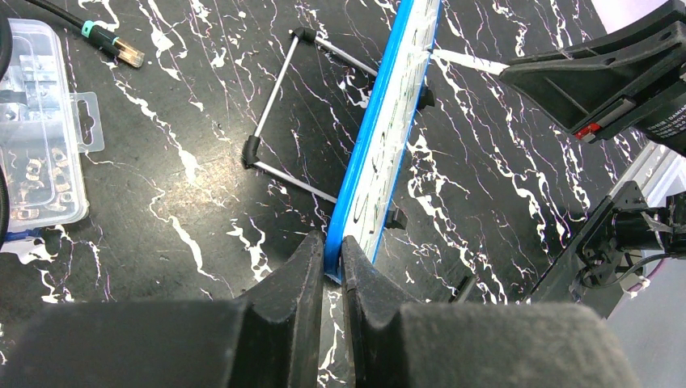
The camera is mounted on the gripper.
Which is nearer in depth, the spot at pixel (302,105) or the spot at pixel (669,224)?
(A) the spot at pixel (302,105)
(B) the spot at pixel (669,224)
(A)
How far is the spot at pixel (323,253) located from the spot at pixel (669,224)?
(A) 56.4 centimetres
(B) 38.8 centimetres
(A)
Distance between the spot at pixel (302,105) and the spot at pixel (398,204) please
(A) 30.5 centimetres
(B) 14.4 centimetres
(B)
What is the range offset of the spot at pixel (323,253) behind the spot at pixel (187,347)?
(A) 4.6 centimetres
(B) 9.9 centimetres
(B)
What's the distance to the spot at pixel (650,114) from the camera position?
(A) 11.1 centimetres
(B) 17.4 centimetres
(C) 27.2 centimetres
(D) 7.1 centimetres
(C)
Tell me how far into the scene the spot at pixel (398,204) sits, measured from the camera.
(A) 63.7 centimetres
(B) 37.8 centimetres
(B)
